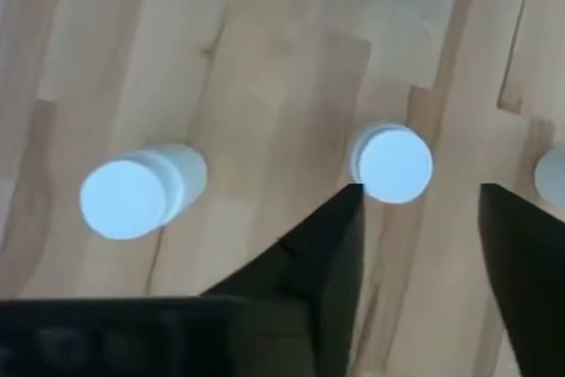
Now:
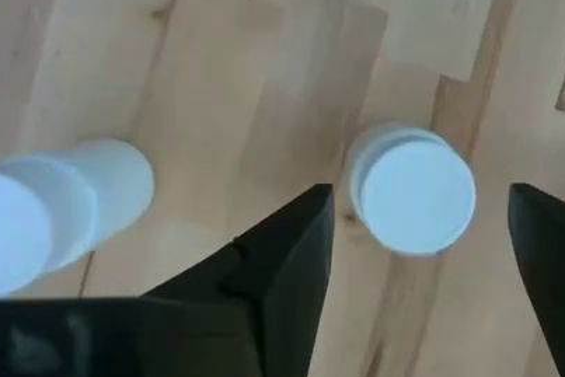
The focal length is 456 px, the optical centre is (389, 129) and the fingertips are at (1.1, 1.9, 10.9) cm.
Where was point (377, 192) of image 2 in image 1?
[370, 163]
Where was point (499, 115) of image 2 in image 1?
[456, 113]
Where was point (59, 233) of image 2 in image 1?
[168, 201]
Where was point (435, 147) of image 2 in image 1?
[404, 134]
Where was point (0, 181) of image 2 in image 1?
[132, 167]
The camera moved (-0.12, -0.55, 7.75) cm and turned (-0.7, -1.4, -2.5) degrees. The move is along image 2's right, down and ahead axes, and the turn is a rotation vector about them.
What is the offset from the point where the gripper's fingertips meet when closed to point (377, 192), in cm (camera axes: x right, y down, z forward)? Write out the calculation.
Match in image 1: (370, 163)
Lens distortion: small
Without the rotation = (370, 163) rotated by (0.7, 1.4, 2.5) degrees = (380, 157)
Shift in y = 157 − 192 = -35 px
Pixels from centre = 157 − 129 = 28 px
Depth = (focal length × move down − pixels from centre × move ahead) / shift = (456 × (-0.55) − 28 × 7.75) / (-35) = (-250.8 − 217) / (-35) = -467.8 / (-35) = 13.4 cm
Right of the camera = (x − centre x) × depth / focal length = (377 − 389) × 13.4 / 456 = -0.4 cm
Down from the camera = (y − centre y) × depth / focal length = (192 − 129) × 13.4 / 456 = 1.9 cm
From the fingertips = (right, down, depth) − fingertips = (-0.4, 1.9, 13.4) − (1.1, 1.9, 10.9) = (-1.5, 0.0, 2.5) cm
Between the fingers? no
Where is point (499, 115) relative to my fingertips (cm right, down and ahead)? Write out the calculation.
Match in image 1: (456, 113)
Lens distortion: small
Without the rotation = (456, 113) rotated by (0.7, 1.4, 2.5) degrees = (468, 111)
Shift in x = 468 − 499 = -31 px
Pixels from centre = 468 − 389 = 79 px
Depth = (focal length × move right − pixels from centre × move ahead) / shift = (456 × (-0.12) − 79 × 7.75) / (-31) = (-54.72 − 612.25) / (-31) = -666.97 / (-31) = 21.5 cm
Right of the camera = (x − centre x) × depth / focal length = (499 − 389) × 21.5 / 456 = 5.2 cm
Down from the camera = (y − centre y) × depth / focal length = (115 − 129) × 21.5 / 456 = -0.7 cm
From the fingertips = (right, down, depth) − fingertips = (5.2, -0.7, 21.5) − (1.1, 1.9, 10.9) = (4.1, -2.6, 10.6) cm
Between the fingers? no
